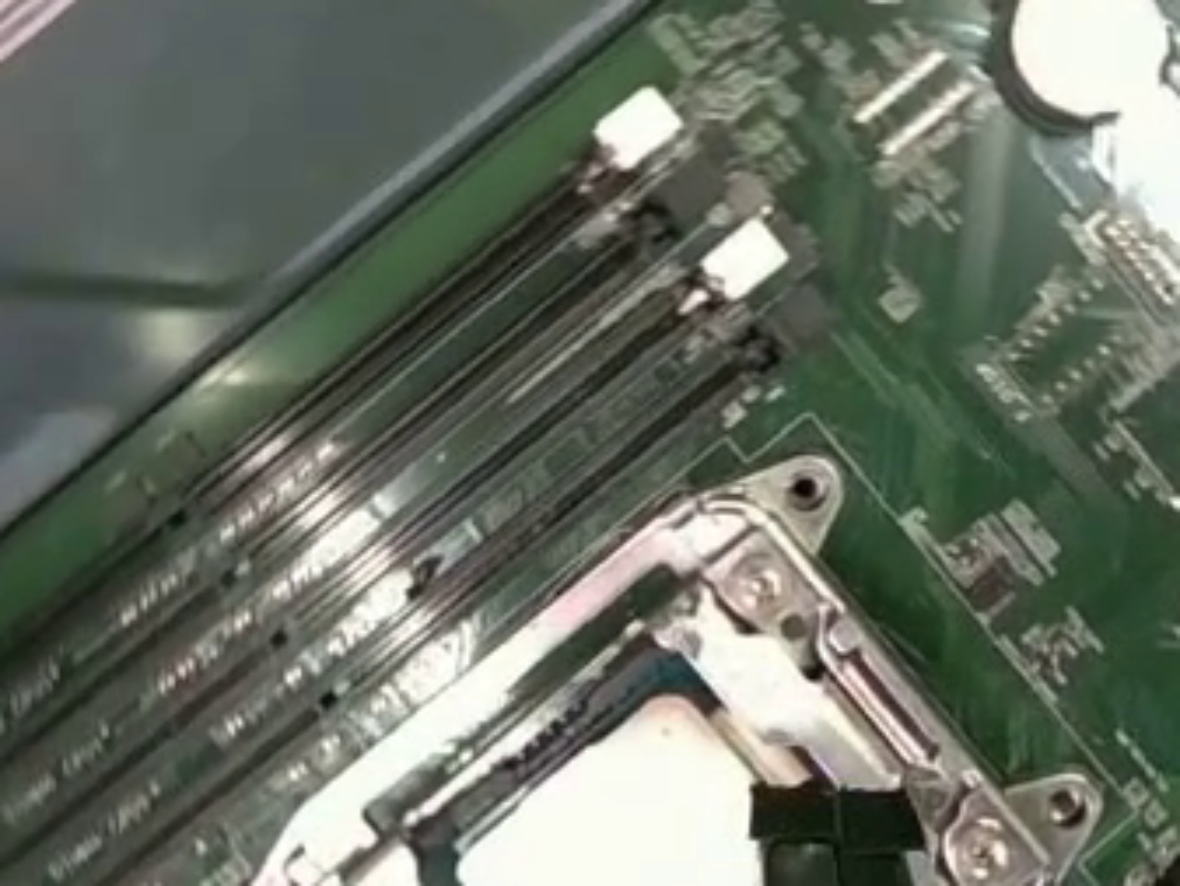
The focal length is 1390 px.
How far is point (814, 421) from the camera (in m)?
0.189
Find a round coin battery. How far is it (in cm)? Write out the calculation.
Position in the image: (1069, 40)
Edge pixels: (988, 72), (1161, 15)
Size in the image = √((1161 - 988)² + (72 - 15)²) = 182 px
Physical size ≈ 2.4 cm
Distance = focal length × physical size / size in the image = 1390 × 2.4 / 182 = 18.3 cm
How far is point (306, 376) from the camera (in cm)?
18.5
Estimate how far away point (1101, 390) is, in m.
0.190
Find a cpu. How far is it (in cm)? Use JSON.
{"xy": [597, 842], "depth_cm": 17.9}
